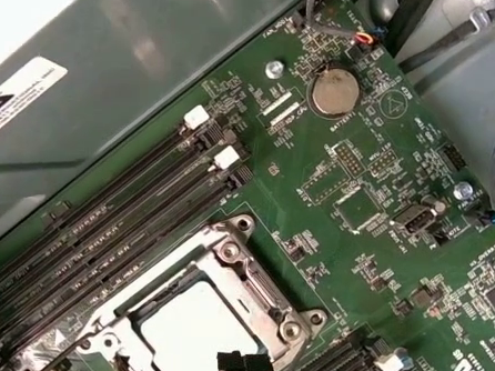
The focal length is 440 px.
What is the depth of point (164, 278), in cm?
20.2
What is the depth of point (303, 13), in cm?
18.5
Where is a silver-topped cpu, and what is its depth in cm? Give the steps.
Position in the image: (195, 330)
Edges: (159, 368), (231, 311)
Apparent size = sqrt((231 - 159)^2 + (368 - 311)^2) = 92 px
Actual size ≈ 4.3 cm
Depth = focal length * actual size / apparent size = 440 * 4.3 / 92 = 20.6 cm
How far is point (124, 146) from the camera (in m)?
0.20
